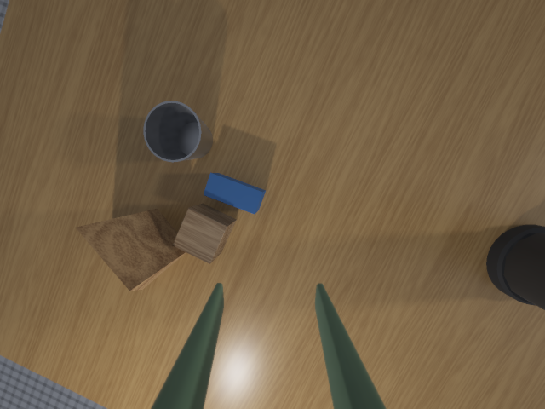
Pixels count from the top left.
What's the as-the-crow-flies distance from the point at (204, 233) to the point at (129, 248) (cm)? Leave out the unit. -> 7.4
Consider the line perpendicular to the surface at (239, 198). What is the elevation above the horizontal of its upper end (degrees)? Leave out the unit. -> 90
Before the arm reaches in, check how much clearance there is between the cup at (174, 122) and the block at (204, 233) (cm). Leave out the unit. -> 5.0
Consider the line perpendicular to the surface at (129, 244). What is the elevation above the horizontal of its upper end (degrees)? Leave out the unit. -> 0
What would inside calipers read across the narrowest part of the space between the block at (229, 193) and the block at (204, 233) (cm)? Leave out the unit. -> 1.7
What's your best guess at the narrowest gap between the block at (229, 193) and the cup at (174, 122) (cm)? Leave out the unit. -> 2.3
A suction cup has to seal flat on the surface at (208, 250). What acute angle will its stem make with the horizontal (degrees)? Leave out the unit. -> 90
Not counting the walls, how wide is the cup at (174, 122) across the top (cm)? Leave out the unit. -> 5.7
